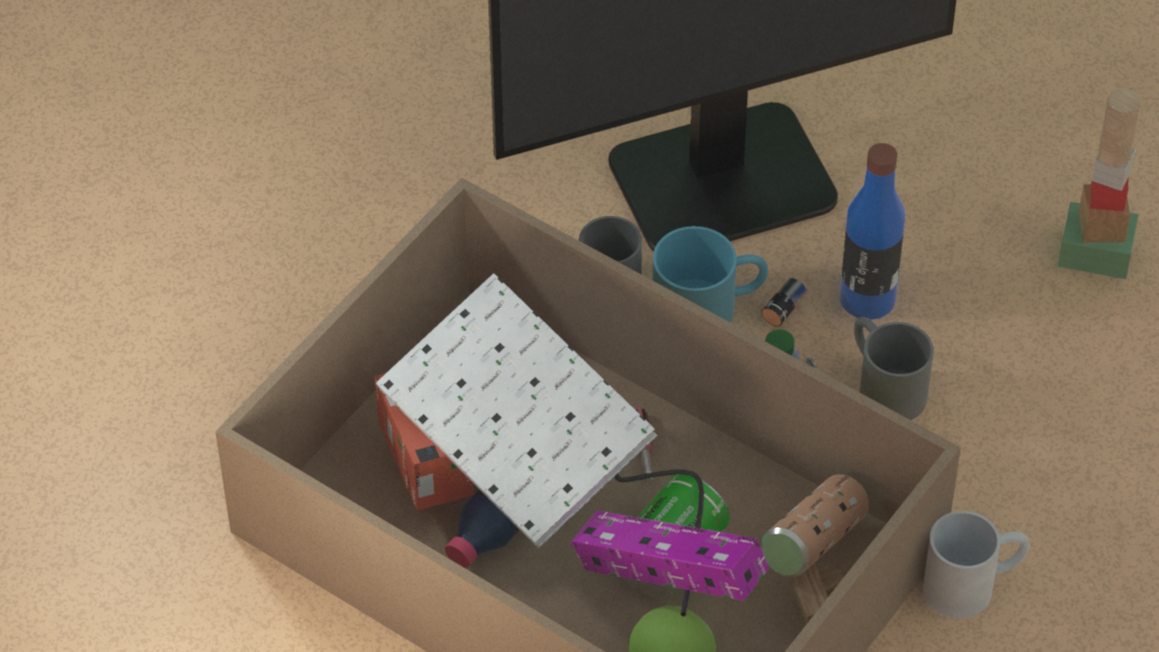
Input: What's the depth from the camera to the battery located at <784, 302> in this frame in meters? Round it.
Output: 3.5 m
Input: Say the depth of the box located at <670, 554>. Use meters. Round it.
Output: 3.1 m
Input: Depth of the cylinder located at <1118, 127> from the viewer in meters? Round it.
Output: 3.4 m
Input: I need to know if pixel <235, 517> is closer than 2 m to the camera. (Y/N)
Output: N
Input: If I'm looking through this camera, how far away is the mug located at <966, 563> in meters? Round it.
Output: 3.3 m
